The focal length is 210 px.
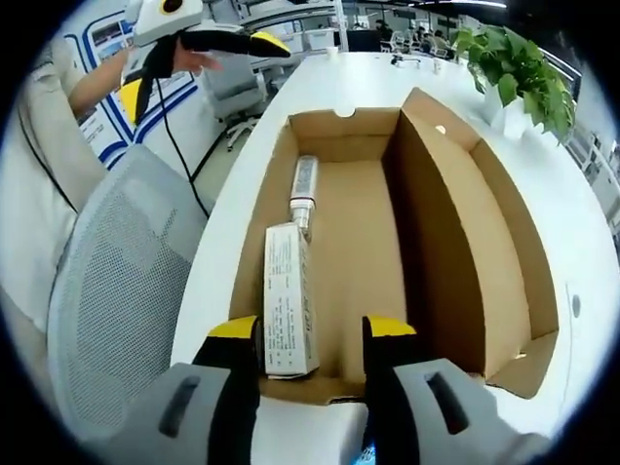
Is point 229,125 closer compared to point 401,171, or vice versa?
point 401,171

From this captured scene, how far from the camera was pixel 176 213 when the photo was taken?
0.251m

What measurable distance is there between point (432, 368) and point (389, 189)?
0.769 ft

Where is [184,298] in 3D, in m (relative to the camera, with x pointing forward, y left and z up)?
(0.216, 0.159, -0.085)

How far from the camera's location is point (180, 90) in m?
1.243

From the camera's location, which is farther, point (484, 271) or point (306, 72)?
point (306, 72)

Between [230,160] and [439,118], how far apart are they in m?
1.872

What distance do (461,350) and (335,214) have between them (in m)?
0.194

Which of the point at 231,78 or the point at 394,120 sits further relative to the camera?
the point at 231,78

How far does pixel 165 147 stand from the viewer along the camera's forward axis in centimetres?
124.7

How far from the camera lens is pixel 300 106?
17.79 inches

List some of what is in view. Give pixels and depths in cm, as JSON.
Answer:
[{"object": "shoe box", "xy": [388, 242], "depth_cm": 21.1}, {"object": "white carton", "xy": [289, 300], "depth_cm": 13.6}, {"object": "tube", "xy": [303, 183], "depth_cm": 24.1}]

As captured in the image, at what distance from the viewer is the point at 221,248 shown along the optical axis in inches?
9.82

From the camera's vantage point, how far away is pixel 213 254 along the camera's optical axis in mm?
246

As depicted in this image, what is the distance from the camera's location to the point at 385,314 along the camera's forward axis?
0.171m

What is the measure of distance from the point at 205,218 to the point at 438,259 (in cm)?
30.8

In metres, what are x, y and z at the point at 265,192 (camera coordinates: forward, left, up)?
(0.176, 0.039, 0.035)

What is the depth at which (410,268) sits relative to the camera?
0.621 feet
